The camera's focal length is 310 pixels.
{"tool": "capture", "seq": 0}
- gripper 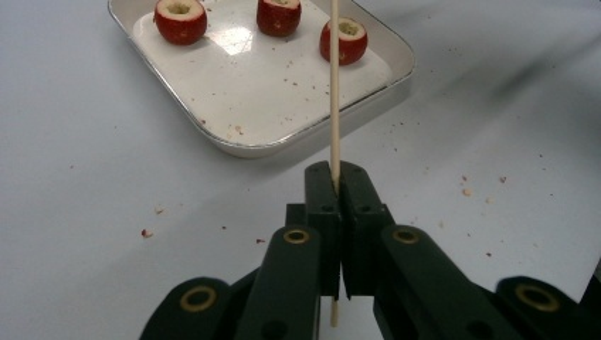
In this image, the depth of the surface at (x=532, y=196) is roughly 0.17 meters.
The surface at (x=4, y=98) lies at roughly 0.15 meters from the camera.
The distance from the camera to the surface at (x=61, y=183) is 0.13 meters.
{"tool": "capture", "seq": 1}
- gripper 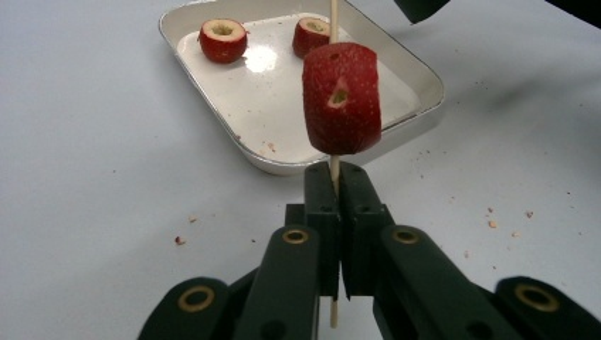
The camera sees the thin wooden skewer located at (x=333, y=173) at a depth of 0.09 meters.
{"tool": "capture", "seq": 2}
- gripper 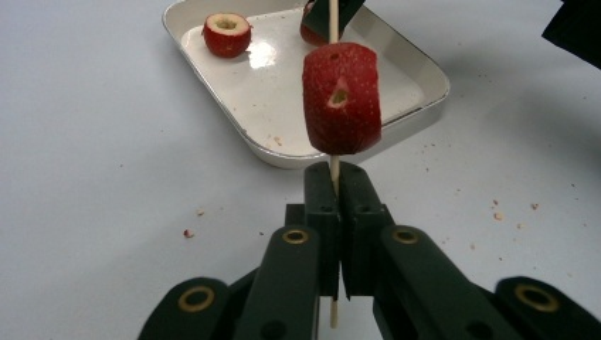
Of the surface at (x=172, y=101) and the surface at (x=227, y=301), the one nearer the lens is the surface at (x=227, y=301).
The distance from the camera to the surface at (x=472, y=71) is 0.25 meters.
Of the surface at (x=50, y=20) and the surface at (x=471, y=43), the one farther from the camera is the surface at (x=471, y=43).
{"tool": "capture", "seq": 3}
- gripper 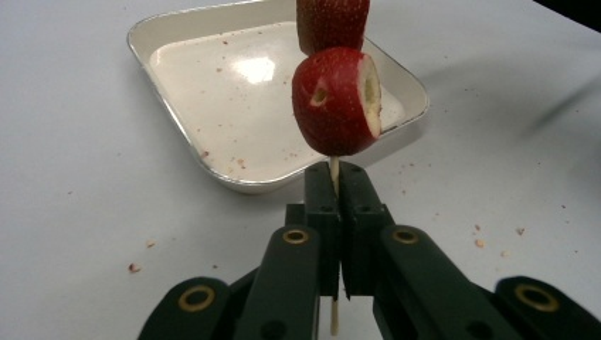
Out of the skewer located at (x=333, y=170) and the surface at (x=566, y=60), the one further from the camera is the surface at (x=566, y=60).
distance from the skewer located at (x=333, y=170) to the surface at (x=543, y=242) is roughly 0.14 meters
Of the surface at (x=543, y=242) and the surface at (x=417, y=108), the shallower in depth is the surface at (x=543, y=242).
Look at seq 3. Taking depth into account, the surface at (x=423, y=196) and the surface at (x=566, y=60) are 0.26 meters apart.
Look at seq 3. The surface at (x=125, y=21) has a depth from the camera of 0.22 meters.
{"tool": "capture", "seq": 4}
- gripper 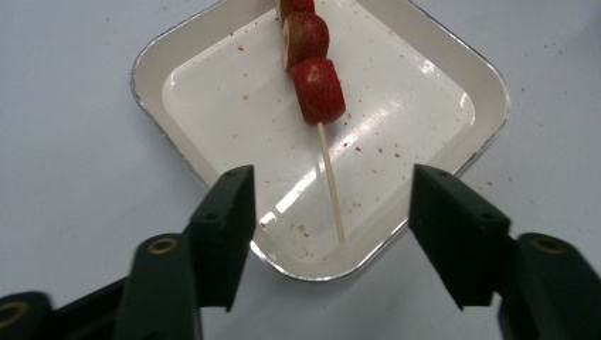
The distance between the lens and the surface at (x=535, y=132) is 0.17 meters.
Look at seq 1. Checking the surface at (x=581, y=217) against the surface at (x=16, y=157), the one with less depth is the surface at (x=16, y=157).
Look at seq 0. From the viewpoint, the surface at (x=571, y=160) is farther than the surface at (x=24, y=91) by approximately 0.04 meters.
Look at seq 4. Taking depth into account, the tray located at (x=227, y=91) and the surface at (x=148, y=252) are 0.12 meters apart.
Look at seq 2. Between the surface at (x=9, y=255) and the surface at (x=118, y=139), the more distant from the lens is the surface at (x=118, y=139).
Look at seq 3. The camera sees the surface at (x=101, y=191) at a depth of 0.14 meters.
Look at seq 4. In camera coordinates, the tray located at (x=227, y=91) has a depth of 0.17 meters.
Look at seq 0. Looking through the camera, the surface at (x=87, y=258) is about 0.12 meters away.
